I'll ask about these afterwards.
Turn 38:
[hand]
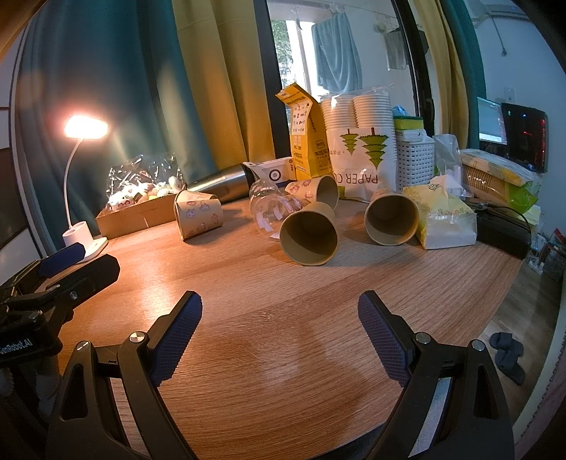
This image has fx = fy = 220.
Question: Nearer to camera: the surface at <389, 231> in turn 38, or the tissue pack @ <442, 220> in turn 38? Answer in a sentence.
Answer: I'd say the tissue pack @ <442, 220> in turn 38.

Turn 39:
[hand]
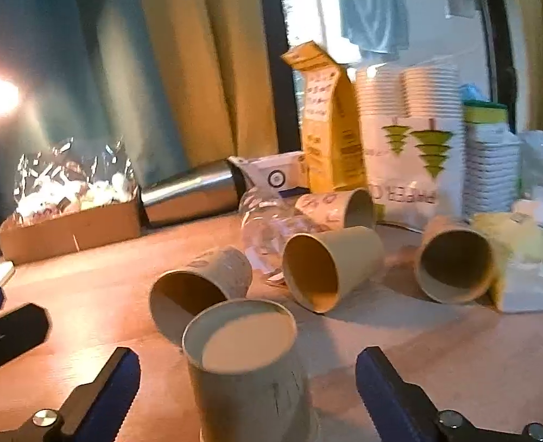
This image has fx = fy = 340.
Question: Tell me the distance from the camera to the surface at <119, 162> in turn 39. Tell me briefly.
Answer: About 55.2 centimeters from the camera.

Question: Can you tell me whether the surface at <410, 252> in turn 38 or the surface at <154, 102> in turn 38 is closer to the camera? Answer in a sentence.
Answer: That would be the surface at <410, 252> in turn 38.

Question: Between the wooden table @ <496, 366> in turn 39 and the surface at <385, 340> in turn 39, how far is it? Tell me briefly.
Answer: About 9.3 centimeters apart.

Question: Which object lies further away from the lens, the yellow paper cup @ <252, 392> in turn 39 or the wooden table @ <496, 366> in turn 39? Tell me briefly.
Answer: The wooden table.

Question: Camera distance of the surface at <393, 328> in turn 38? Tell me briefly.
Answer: Maybe 7.5 centimeters.

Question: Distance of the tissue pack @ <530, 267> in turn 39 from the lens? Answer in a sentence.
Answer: The depth is 22.4 centimeters.

